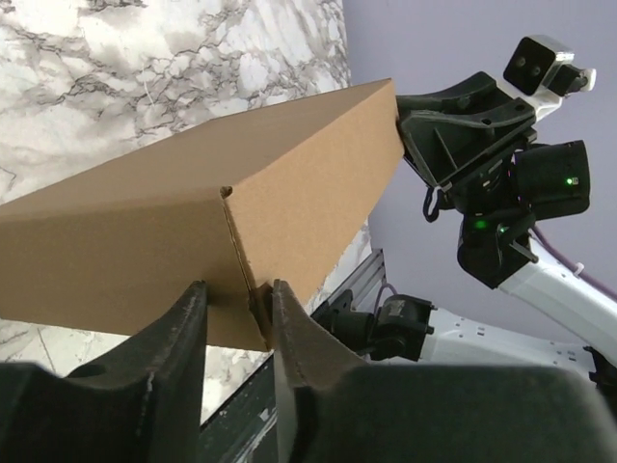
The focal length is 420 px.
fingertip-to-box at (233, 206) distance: 3 cm
